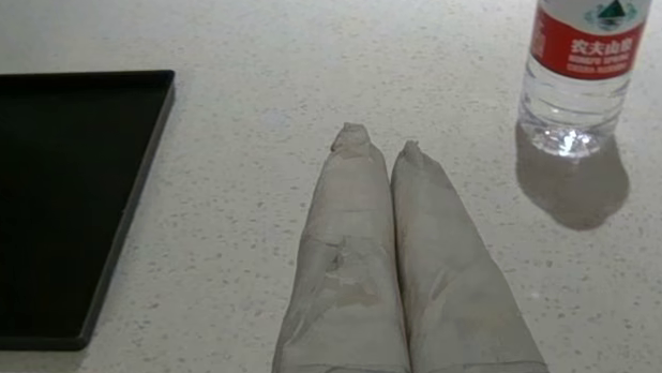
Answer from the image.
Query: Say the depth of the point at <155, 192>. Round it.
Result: 43 cm
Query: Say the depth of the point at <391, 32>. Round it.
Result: 56 cm
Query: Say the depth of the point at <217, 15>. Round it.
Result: 59 cm
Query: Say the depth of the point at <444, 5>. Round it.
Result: 58 cm
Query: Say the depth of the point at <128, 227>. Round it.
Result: 41 cm
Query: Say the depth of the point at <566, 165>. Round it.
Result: 43 cm
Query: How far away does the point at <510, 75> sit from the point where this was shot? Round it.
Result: 50 cm
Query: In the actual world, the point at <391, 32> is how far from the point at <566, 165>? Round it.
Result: 19 cm
